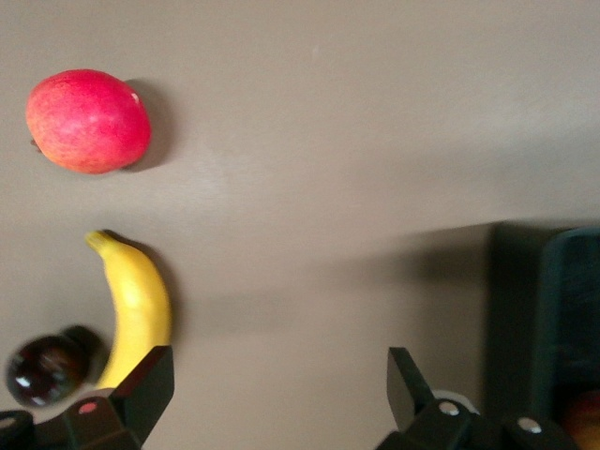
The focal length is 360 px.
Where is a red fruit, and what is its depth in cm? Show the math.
Position in the image: (90, 121)
Endpoints: (35, 142), (141, 100)
Span in the image = sqrt((141 - 35)**2 + (142 - 100)**2) = 114 px
Actual span ~ 7.7 cm
Depth = focal length * actual span / span in the image = 360 * 7.7 / 114 = 24.3 cm
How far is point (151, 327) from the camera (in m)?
0.297
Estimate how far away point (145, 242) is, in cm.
32.1
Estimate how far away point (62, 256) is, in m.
0.333
